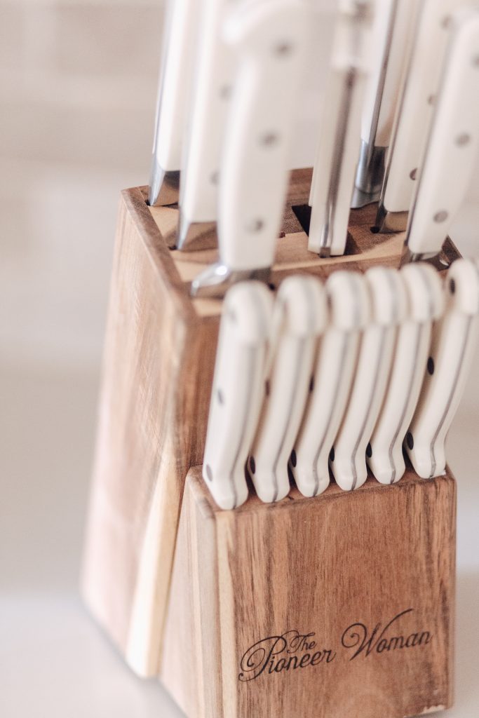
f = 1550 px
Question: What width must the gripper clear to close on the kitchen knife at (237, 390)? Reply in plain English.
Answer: Probably around 2.0 centimeters.

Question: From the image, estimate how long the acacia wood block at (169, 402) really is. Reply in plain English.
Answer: Probably 23.1 centimeters.

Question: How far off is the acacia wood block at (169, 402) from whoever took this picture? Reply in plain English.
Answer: Its depth is about 69.0 centimeters.

